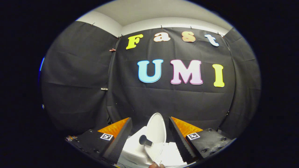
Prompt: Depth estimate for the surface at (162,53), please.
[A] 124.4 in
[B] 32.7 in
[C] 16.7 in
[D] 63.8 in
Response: B

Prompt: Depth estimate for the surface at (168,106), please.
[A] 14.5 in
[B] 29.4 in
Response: B

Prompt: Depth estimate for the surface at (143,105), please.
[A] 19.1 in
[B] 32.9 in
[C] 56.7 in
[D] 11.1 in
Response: B

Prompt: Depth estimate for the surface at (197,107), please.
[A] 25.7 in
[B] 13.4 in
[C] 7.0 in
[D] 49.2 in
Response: A

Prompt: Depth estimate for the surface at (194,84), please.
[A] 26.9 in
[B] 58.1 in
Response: A

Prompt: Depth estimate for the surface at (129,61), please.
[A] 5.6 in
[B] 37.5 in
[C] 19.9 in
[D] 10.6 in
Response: B

